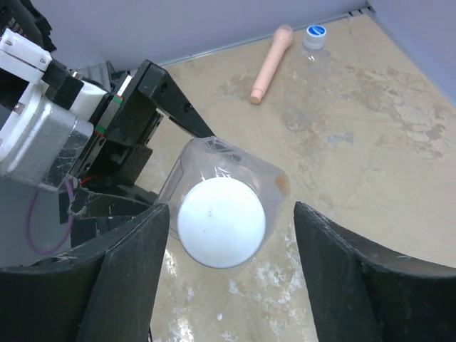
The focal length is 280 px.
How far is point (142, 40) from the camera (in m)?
0.689
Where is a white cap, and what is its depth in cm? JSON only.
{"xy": [220, 221], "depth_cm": 11.7}
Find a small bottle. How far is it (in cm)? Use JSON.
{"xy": [313, 44], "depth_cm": 42.0}
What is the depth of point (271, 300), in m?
0.437
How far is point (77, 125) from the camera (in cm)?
13.8
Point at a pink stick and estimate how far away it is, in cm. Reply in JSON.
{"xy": [271, 63], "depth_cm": 64.2}
